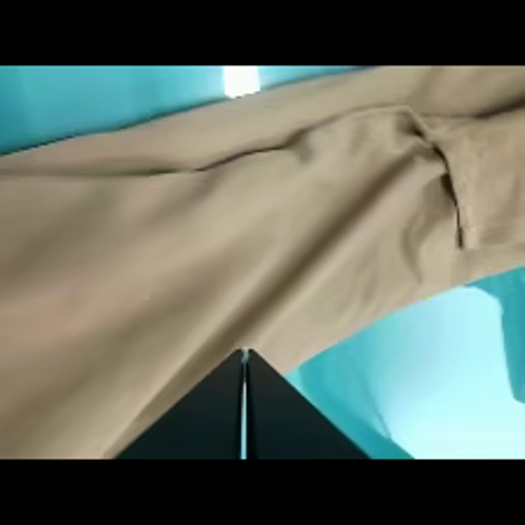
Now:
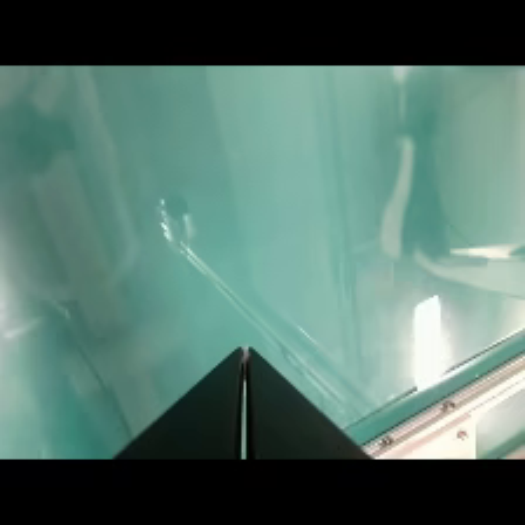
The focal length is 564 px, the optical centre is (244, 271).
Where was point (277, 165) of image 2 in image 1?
out of view
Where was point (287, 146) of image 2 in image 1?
out of view
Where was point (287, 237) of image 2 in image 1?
out of view
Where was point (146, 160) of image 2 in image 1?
out of view
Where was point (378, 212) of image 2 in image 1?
out of view
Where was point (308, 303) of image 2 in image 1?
out of view
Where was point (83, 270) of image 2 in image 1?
out of view
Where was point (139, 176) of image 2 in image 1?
out of view
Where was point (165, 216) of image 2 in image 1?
out of view
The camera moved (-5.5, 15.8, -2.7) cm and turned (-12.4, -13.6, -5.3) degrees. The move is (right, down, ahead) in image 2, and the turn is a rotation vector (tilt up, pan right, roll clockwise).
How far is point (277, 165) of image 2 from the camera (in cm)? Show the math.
Match in image 1: out of view, so can't triangulate
Depth ≈ 34.5 cm
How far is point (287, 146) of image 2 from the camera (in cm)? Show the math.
Match in image 1: out of view, so can't triangulate
Depth ≈ 34.3 cm
